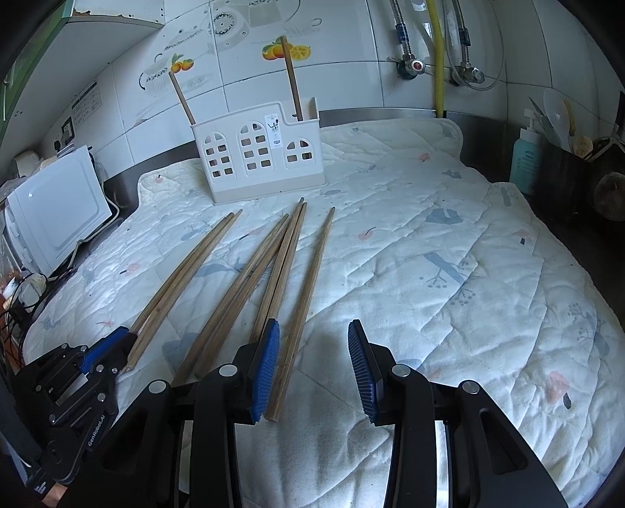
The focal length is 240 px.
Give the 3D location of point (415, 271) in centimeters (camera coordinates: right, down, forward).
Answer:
(8.2, 0.4, 17.9)

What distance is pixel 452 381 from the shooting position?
10.4 cm

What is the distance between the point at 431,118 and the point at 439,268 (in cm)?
38.6

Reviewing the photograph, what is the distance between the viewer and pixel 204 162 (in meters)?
0.333

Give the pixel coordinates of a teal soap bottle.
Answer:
(525, 160)

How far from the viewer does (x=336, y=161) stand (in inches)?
17.76

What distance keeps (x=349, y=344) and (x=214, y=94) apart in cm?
56.3

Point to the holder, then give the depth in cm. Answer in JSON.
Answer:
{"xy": [259, 156], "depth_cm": 32.5}

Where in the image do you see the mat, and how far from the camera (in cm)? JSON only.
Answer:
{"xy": [449, 250], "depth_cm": 19.3}

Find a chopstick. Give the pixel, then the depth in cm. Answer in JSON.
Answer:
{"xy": [308, 285], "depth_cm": 18.1}

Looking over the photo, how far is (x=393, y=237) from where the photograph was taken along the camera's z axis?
0.728 feet

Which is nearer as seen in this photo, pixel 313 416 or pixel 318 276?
pixel 313 416

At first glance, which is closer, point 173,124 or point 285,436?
point 285,436

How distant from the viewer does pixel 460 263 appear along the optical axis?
0.177 meters

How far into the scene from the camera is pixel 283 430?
10.1 cm

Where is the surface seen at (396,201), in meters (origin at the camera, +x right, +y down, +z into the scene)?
(0.108, -0.083, 0.287)

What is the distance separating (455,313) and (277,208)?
25.1 centimetres

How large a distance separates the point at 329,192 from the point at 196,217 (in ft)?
0.695

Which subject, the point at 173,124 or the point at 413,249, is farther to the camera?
the point at 173,124

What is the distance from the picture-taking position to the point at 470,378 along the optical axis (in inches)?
4.00

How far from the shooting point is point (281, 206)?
0.320 metres
